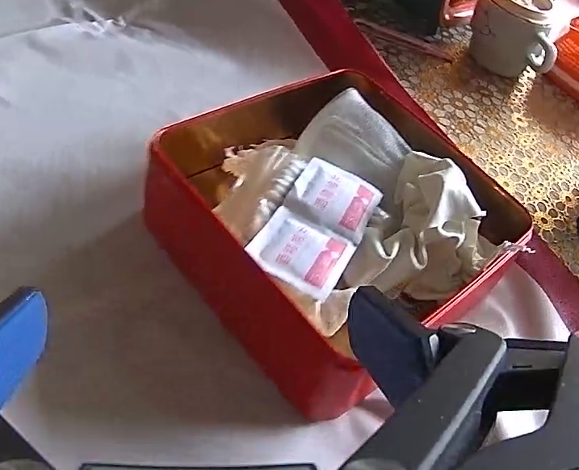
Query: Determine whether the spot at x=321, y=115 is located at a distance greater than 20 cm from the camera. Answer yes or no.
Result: Yes.
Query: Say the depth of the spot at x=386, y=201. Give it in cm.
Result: 37.5 cm.
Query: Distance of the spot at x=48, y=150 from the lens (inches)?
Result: 15.7 in.
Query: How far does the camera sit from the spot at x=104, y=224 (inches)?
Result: 14.6 in.
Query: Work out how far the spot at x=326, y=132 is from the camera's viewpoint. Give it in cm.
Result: 39.6 cm.
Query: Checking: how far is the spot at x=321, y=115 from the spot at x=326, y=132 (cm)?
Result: 1.8 cm.
